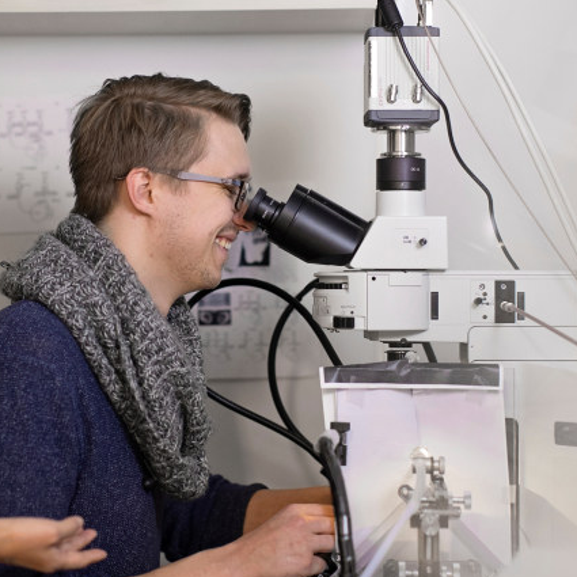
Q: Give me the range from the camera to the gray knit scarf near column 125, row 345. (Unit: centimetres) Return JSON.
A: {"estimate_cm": 208.0}
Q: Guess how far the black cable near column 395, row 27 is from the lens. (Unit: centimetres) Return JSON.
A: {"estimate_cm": 212.2}
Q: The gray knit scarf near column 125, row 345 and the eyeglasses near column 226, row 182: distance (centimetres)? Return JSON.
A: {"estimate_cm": 33.3}
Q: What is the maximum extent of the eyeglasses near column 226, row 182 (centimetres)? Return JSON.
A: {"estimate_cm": 15.0}
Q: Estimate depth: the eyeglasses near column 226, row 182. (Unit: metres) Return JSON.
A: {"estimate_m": 2.269}
